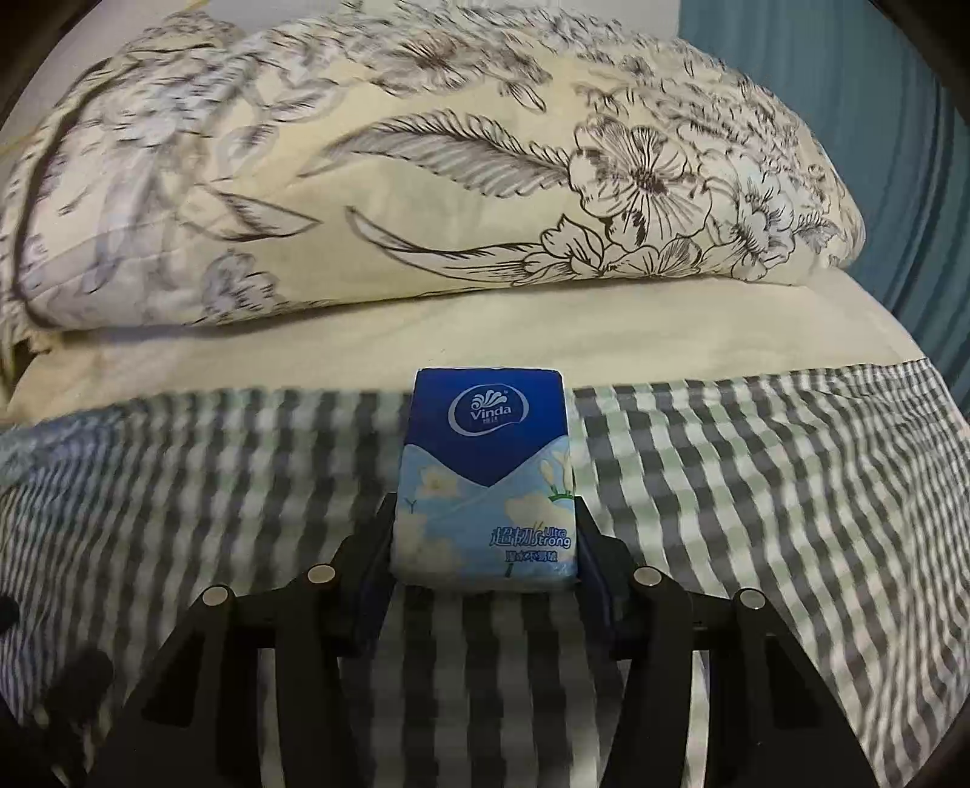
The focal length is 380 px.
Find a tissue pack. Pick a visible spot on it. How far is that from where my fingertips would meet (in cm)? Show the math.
Where the fingertips would meet: pixel (488, 510), depth ≈ 12.9 cm
Tissue pack: pixel (486, 515), depth ≈ 9.6 cm
Forward = object depth - fingertip depth = 9.6 - 12.9 = -3.3 cm
Right of the fingertips ≈ -0.1 cm
Down from the fingertips ≈ -0.8 cm
Total distance = √(forward² + right² + down²) = √((-3.3)² + (-0.1)² + (-0.8)²) = 3.4 cm
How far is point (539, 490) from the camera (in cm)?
10.0
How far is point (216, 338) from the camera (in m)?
0.196
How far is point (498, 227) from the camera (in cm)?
17.4
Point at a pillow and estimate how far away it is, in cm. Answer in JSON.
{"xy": [345, 157], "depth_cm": 14.0}
